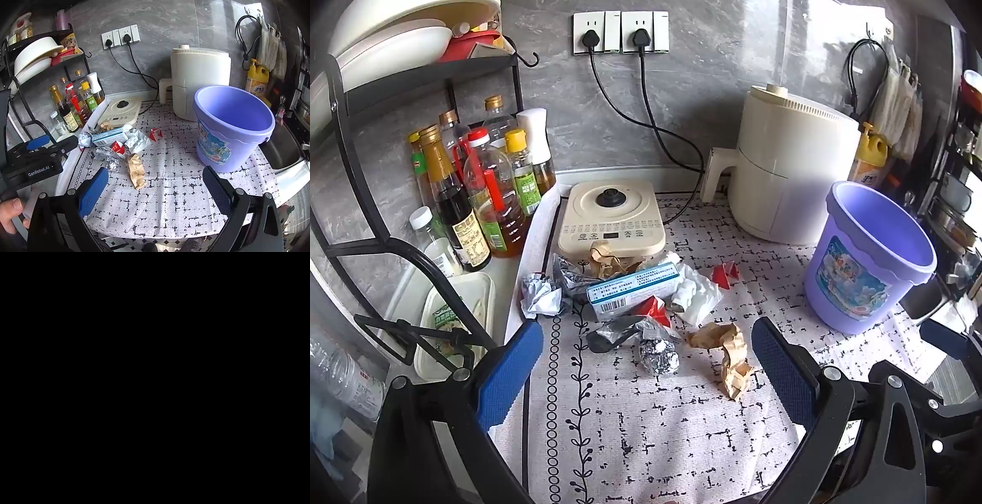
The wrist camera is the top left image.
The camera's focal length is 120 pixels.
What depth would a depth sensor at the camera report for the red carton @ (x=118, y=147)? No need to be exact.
Roughly 36 cm
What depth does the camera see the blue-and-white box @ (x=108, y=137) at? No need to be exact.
Roughly 33 cm
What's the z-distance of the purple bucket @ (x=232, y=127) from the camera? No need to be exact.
Roughly 15 cm
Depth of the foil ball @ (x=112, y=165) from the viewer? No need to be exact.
Roughly 29 cm
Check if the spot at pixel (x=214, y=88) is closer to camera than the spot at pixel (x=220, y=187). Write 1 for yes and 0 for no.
0
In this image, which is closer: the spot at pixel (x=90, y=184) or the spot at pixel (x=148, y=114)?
The spot at pixel (x=90, y=184)
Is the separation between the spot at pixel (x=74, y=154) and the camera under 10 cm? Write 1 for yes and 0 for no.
0
